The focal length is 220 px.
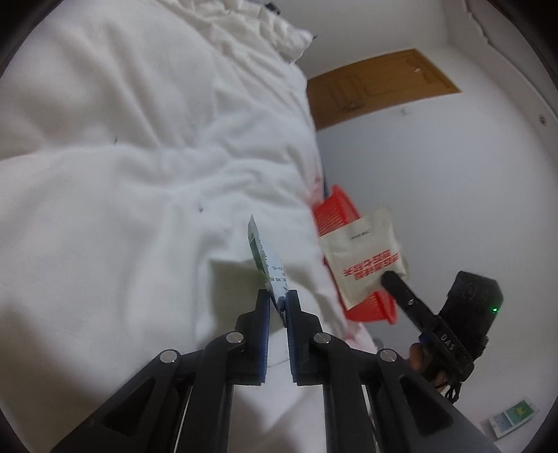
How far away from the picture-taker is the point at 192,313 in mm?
116

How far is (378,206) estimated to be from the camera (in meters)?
1.445

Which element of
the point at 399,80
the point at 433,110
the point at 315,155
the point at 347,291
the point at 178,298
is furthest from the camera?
the point at 399,80

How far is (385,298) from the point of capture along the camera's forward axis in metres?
0.328

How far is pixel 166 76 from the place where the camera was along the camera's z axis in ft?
0.356

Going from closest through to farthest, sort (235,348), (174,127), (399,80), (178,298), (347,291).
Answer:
(235,348), (178,298), (174,127), (347,291), (399,80)

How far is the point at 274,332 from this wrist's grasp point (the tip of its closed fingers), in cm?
4.7

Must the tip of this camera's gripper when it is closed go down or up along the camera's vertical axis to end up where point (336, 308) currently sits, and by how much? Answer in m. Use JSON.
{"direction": "down", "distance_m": 0.056}

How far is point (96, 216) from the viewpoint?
0.245 feet

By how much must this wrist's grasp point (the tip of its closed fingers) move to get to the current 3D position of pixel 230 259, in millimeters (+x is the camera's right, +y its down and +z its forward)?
(-35, -20, 36)

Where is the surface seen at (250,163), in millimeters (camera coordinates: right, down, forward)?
(-27, -84, 224)

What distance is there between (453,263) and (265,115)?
149.4 cm

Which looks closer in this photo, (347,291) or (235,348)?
(235,348)

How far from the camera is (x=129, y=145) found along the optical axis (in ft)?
0.324

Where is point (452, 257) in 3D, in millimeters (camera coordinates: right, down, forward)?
(1188, 115, 1072)

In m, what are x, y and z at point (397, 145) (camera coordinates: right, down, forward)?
(1.013, -0.785, 1.441)

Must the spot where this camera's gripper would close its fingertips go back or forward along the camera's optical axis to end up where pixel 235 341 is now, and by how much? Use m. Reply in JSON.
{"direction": "back", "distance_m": 0.055}

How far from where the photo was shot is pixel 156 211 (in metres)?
0.114

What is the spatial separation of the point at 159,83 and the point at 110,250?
12.0cm

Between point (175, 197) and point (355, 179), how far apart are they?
5.533 ft

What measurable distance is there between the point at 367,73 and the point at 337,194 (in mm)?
2487

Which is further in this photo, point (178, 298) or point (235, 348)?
point (178, 298)

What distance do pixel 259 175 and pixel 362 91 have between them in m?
2.321

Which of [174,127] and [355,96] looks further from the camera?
[355,96]

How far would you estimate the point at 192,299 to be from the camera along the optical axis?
12.1 centimetres

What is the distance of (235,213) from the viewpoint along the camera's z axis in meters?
0.194

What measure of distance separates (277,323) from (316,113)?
2361mm
